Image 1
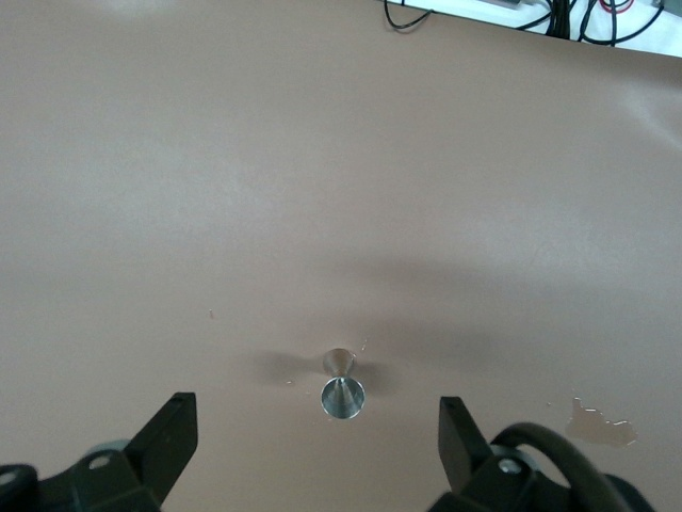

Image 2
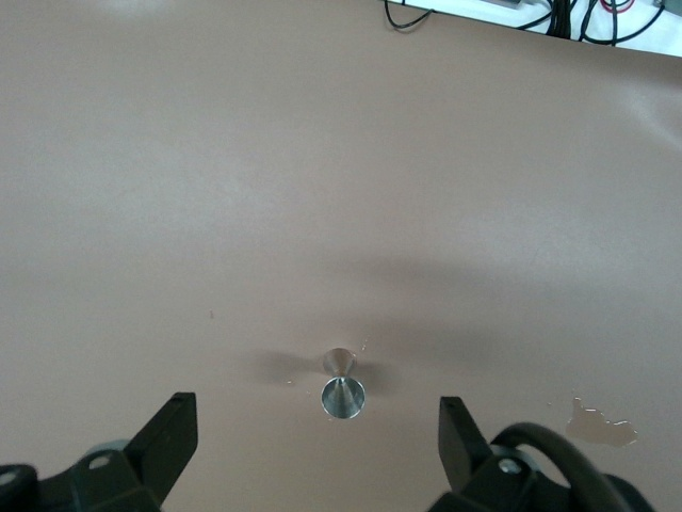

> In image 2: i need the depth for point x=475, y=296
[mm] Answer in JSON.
{"answer_mm": 568}
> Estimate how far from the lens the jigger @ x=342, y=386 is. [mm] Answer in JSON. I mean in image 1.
{"answer_mm": 469}
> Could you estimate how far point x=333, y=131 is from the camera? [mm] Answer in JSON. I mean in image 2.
{"answer_mm": 538}
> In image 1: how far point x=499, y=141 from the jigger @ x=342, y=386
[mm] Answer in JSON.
{"answer_mm": 379}
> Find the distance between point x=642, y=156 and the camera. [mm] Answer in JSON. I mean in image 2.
{"answer_mm": 569}
